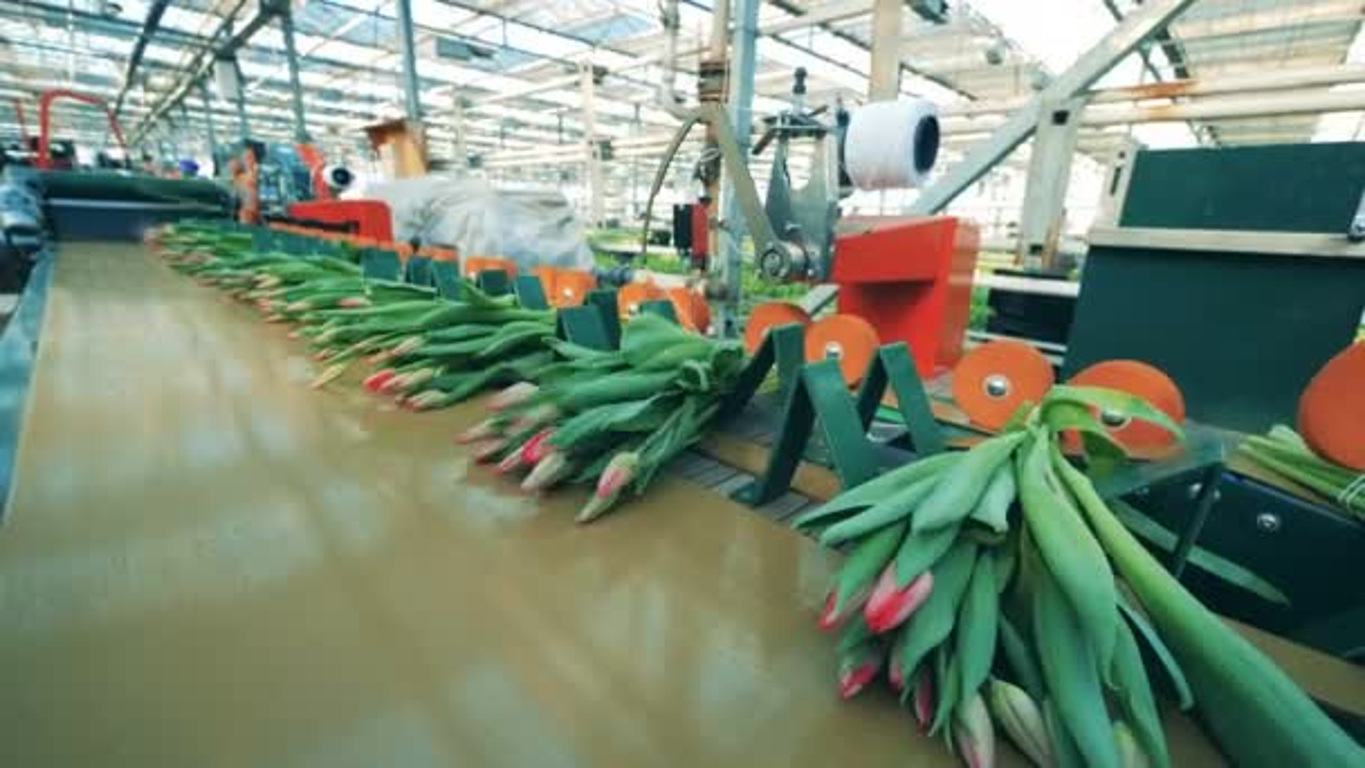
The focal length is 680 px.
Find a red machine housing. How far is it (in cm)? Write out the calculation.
Pixel: (910, 281)
Edges: (856, 216), (962, 351)
Span in pixels = √((962 − 856)² + (351 − 216)²) = 172 px
Real span ≈ 26.8 cm
Distance from the camera = focal length × real span / span in pixels = 680 × 26.8 / 172 = 106.0 cm
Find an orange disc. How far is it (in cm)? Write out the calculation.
Pixel: (1143, 389)
Edges: (1107, 360), (1170, 450)
Span in pixels = √((1170 − 1107)² + (450 − 360)²) = 110 px
Real span ≈ 10.6 cm
Distance from the camera = focal length × real span / span in pixels = 680 × 10.6 / 110 = 65.5 cm
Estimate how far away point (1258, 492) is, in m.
0.701
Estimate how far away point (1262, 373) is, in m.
0.984
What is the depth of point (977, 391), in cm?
71.2
